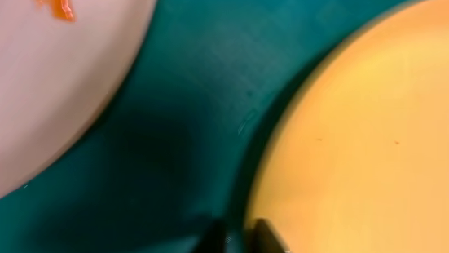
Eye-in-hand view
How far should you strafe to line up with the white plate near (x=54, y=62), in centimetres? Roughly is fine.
left 6 centimetres

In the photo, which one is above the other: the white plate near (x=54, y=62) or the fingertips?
the white plate near (x=54, y=62)

